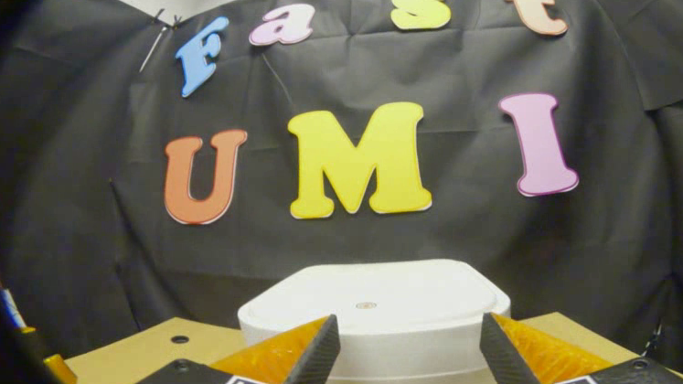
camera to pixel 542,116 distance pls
Roughly 0.583 metres from the viewpoint.
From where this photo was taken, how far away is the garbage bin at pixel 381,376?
About 0.159 metres.
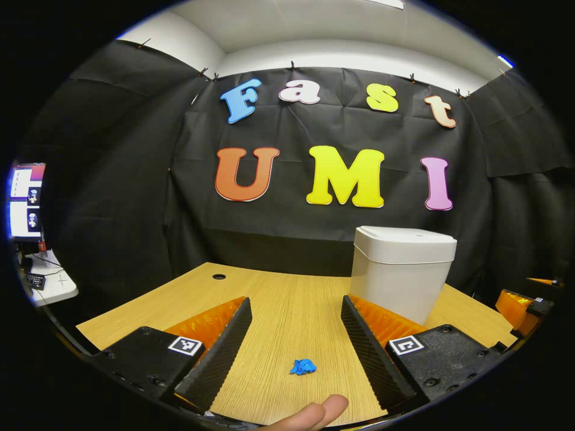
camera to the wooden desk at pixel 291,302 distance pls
Roughly 0.493 metres from the viewpoint.
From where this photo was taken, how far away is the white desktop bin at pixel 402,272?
About 0.254 metres.
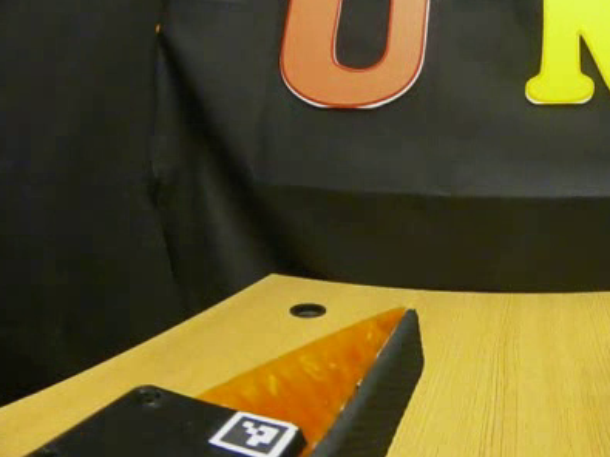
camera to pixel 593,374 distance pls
Roughly 0.420 metres from the viewpoint.
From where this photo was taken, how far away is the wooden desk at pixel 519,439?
About 0.350 metres.
